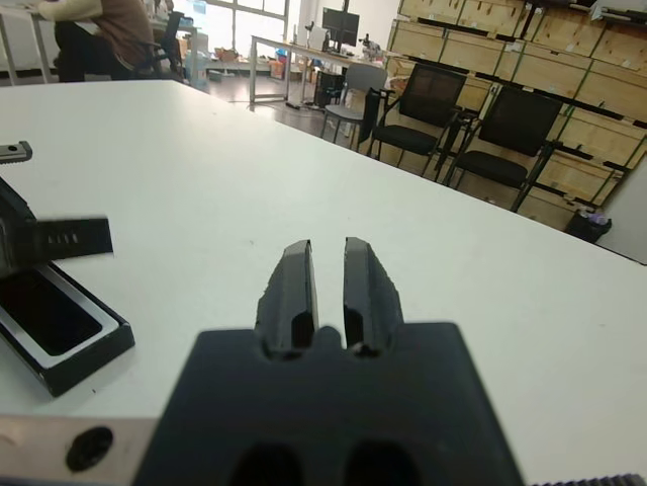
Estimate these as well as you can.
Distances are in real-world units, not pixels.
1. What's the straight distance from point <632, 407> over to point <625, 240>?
248 cm
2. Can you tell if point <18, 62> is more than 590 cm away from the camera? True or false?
False
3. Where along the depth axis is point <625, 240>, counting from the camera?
200 cm
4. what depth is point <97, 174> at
37 cm
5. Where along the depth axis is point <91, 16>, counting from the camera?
173 cm
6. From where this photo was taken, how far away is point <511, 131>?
208 cm
